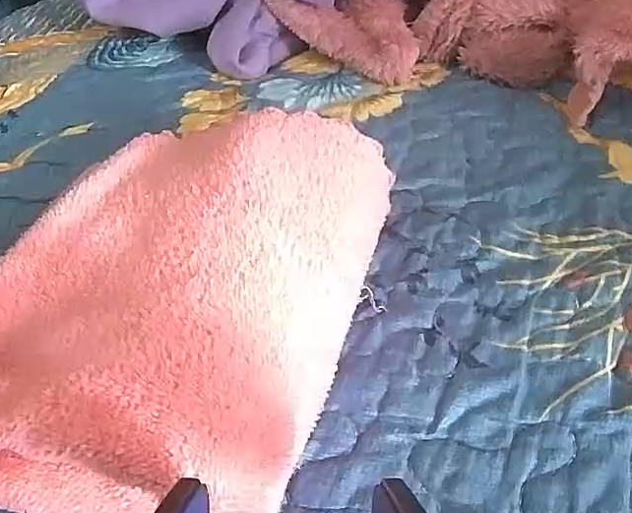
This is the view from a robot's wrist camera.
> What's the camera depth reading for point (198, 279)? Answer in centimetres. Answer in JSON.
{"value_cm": 22.4}
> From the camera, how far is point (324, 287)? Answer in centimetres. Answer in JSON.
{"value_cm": 23.6}
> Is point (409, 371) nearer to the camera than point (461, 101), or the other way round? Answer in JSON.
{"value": "point (409, 371)"}
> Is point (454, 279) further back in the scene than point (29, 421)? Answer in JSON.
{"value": true}
